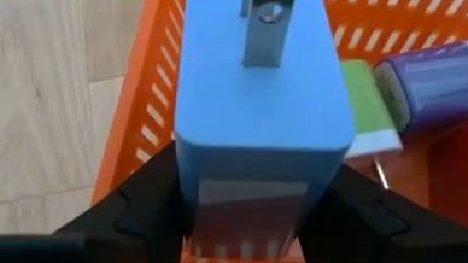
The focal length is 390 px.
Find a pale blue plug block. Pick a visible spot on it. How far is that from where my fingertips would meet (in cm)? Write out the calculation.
Where the fingertips would meet: pixel (235, 156), depth: about 10.9 cm
Pale blue plug block: pixel (263, 118), depth: about 6.1 cm
Ahead = object depth - fingertip depth = 6.1 - 10.9 = -4.8 cm
Right of the fingertips: about 0.0 cm
Down from the fingertips: about -1.4 cm
Total distance = sqrt(ahead^2 + right^2 + down^2) = sqrt((-4.8)^2 + 0.0^2 + (-1.4)^2) = 5.0 cm
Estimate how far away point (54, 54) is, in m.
0.183
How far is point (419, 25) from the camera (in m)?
0.143
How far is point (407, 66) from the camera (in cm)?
13.4
